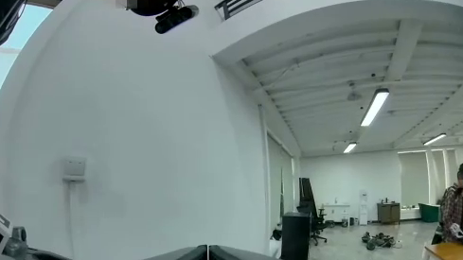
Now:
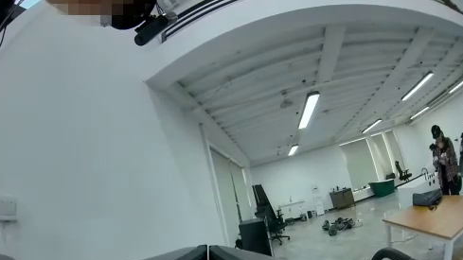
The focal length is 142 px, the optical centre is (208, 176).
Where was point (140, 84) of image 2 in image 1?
[207, 59]
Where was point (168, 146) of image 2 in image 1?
[230, 125]
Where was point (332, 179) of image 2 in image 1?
[383, 188]
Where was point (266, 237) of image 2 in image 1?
[307, 234]
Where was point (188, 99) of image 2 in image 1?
[251, 78]
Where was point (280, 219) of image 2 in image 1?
[321, 219]
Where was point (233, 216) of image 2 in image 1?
[276, 205]
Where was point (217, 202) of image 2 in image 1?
[266, 189]
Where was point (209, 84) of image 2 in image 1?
[274, 65]
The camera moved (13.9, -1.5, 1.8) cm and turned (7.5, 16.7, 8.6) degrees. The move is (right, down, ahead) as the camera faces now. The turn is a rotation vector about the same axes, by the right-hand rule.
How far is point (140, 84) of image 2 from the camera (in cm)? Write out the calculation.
In image 1: (207, 59)
Lens distortion: too large to triangulate
Depth: about 108.6 cm
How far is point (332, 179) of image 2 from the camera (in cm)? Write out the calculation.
In image 1: (383, 188)
Lens distortion: too large to triangulate
Depth: about 422.4 cm
